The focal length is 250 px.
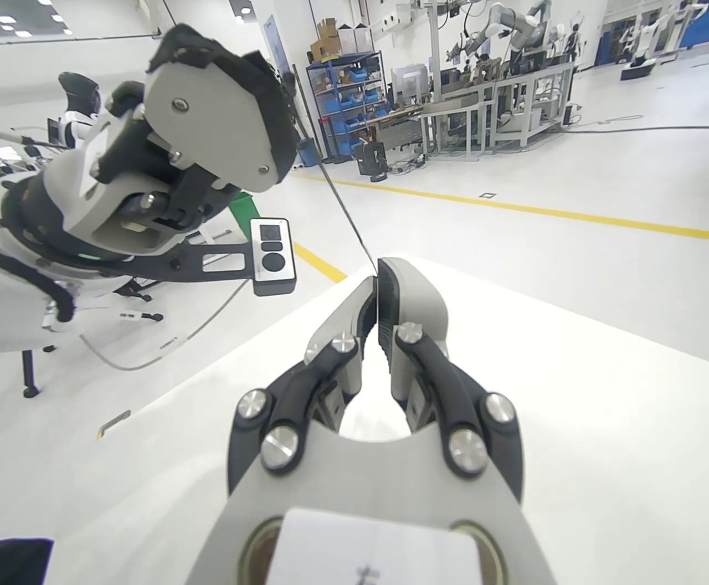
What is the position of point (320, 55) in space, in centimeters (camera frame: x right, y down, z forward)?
(-88.7, -353.0, 400.3)

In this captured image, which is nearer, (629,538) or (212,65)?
(212,65)

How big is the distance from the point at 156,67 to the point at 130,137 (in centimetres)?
3.2

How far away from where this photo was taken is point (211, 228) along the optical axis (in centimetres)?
300.0

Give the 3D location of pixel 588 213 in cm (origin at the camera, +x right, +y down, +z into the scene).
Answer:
(150.9, -42.9, 175.2)

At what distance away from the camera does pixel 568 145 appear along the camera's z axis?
3.008m

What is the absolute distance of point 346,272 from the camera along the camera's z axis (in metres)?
1.787

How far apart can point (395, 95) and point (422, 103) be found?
1.427 feet

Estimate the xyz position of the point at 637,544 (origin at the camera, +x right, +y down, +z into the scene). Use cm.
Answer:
(18.9, 19.6, 17.5)

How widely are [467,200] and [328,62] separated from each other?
3.548 m

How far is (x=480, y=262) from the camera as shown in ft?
5.176

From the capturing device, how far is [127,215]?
0.119 metres

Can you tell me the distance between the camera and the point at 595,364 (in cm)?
28.2

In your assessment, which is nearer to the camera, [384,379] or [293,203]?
[384,379]

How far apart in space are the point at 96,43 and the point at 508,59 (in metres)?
6.681

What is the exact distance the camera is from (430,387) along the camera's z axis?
0.233ft

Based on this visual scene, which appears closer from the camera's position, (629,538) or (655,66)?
(629,538)

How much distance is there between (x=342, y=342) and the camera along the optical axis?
3.33 inches

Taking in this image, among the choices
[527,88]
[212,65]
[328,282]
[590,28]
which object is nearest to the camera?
[212,65]

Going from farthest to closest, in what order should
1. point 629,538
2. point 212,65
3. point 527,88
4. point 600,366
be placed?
point 527,88 → point 600,366 → point 629,538 → point 212,65

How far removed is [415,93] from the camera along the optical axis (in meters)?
3.740

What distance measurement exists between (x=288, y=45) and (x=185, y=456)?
535.3 centimetres

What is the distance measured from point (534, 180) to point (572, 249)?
4.106 feet
